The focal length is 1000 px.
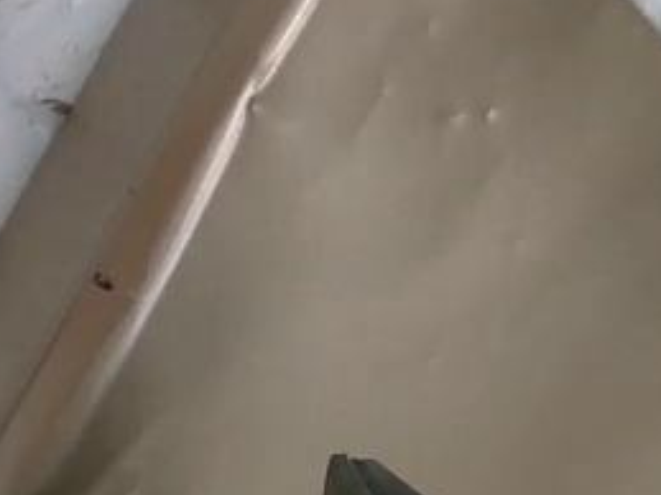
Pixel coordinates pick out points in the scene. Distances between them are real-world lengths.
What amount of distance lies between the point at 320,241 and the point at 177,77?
4.1 cm

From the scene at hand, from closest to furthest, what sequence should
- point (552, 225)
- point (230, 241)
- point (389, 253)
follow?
point (230, 241) → point (389, 253) → point (552, 225)

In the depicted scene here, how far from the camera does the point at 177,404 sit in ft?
0.571

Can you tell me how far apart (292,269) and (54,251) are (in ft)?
0.155

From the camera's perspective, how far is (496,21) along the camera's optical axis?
0.200 metres

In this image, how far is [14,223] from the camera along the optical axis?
216 mm

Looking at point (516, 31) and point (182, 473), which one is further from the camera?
point (516, 31)

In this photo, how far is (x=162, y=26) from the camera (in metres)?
0.208

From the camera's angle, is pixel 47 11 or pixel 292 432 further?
pixel 47 11

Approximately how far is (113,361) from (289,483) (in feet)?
0.155

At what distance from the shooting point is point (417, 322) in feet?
0.668

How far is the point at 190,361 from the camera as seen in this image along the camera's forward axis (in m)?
0.174

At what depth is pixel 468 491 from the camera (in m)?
0.221

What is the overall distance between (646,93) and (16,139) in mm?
136

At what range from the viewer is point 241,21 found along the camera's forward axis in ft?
0.583

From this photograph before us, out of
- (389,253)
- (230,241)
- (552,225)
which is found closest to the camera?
(230,241)

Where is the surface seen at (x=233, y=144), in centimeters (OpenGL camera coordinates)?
(-1.7, 1.7, -17.2)

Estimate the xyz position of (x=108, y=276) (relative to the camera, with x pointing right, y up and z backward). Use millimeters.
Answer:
(-38, -5, -170)

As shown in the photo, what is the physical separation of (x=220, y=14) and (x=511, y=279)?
8.1 centimetres

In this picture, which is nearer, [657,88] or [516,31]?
[516,31]

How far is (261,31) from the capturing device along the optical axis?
0.571 ft

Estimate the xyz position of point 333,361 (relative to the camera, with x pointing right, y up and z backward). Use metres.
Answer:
(0.000, -0.022, -0.193)

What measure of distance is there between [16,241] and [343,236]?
0.239 feet
